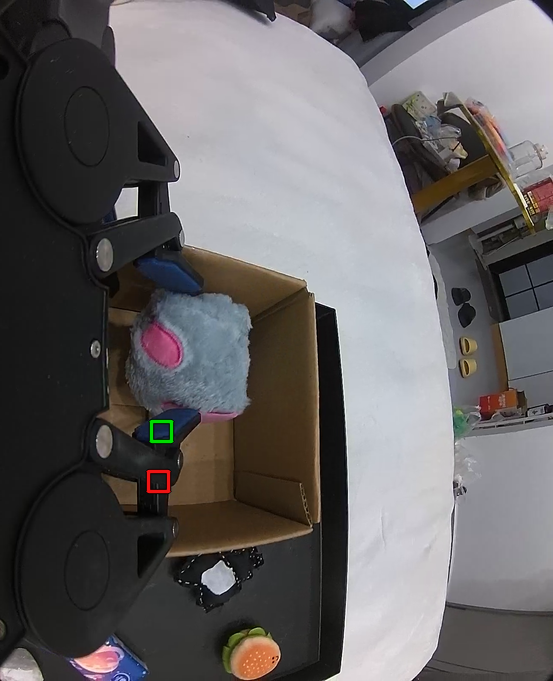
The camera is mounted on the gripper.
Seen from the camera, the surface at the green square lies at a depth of 0.098 m.
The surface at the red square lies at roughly 0.081 m from the camera.
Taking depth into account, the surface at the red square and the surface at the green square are 0.021 m apart.
